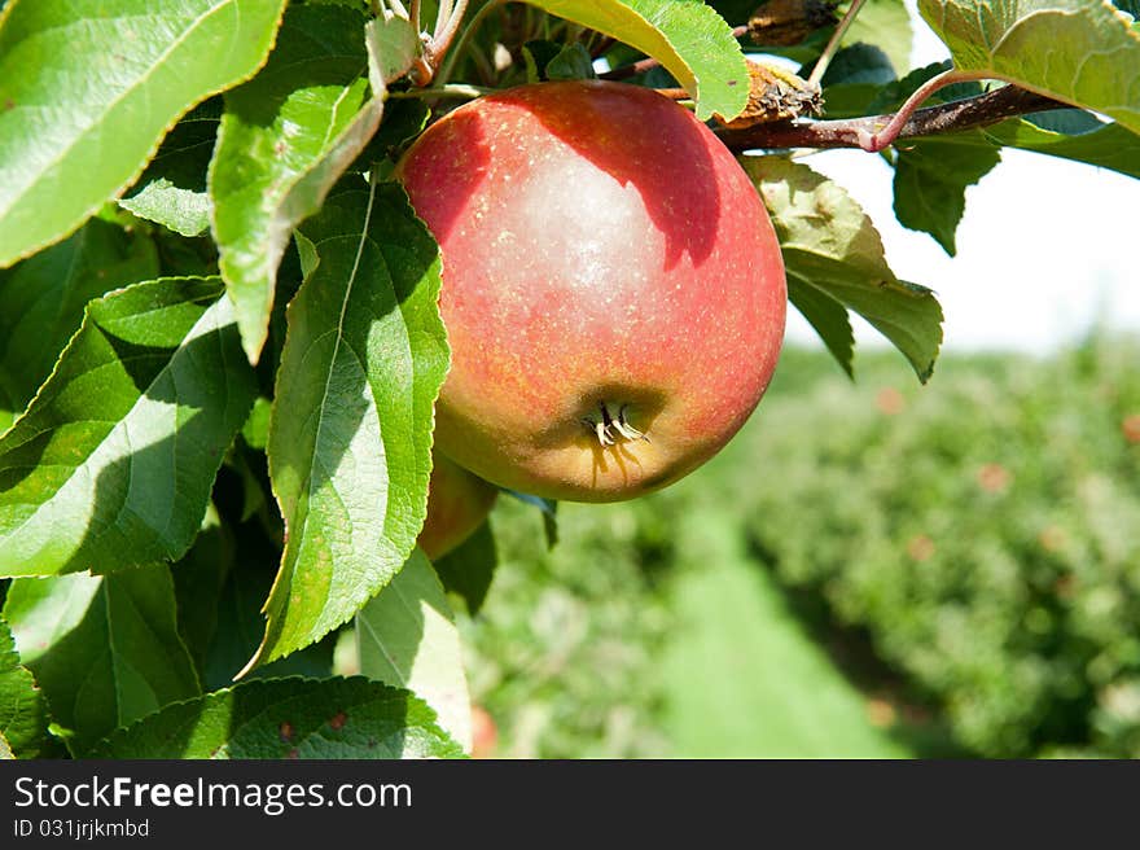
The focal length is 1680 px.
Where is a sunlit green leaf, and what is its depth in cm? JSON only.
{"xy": [351, 413], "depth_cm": 30.9}
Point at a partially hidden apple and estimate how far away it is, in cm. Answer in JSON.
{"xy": [593, 288], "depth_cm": 31.6}
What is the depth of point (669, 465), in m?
0.346
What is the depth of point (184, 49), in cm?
27.3
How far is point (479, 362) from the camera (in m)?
0.322
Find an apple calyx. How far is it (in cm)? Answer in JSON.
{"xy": [613, 426], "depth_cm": 33.5}
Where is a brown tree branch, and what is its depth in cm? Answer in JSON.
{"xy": [872, 125], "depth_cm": 34.1}
